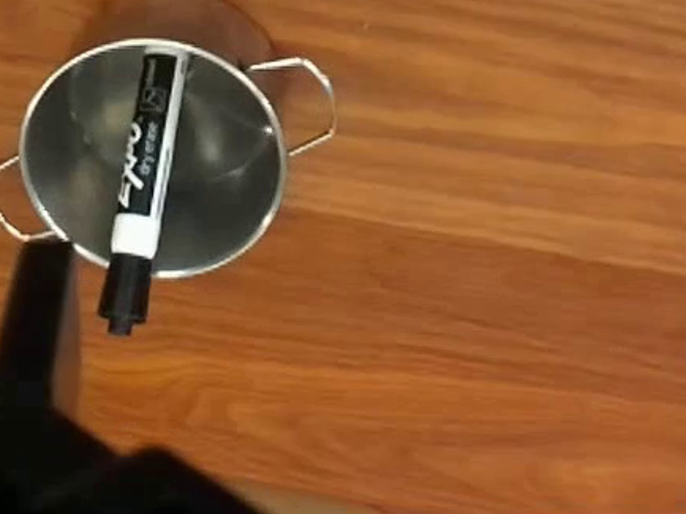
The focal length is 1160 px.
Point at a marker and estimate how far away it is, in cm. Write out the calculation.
Pixel: (163, 67)
Opposite edges: (118, 333), (167, 48)
Apparent size = √((167 − 118)² + (333 − 48)²) = 289 px
Actual size ≈ 10.6 cm
Distance = focal length × actual size ÷ apparent size = 1160 × 10.6 ÷ 289 = 42.5 cm
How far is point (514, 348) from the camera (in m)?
0.495
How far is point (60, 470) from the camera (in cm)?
10.4
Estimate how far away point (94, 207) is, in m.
0.441
